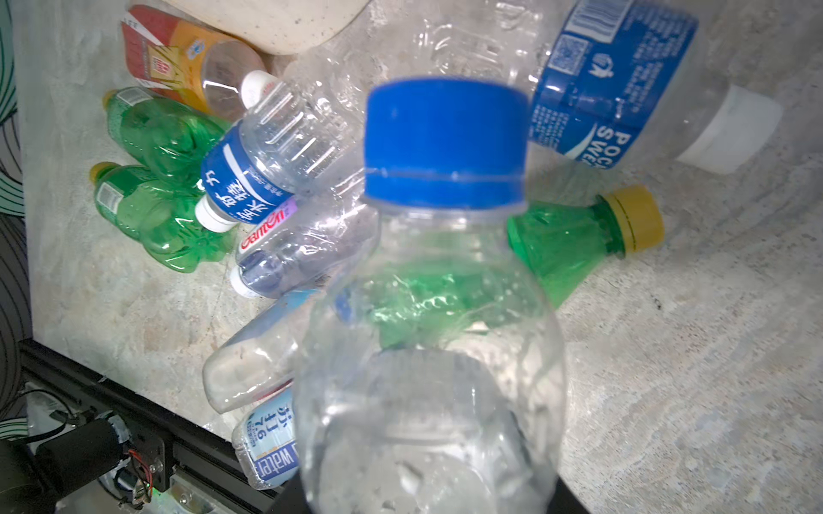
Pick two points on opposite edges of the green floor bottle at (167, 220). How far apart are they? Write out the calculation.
Physical size: about 15.6 cm
Opposite edges: (98, 163), (216, 261)
Apparent size = sqrt((216 - 98)^2 + (261 - 163)^2) = 153 px
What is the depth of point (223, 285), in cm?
30.0
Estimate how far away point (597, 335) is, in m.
0.18
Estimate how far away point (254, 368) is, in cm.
21.5
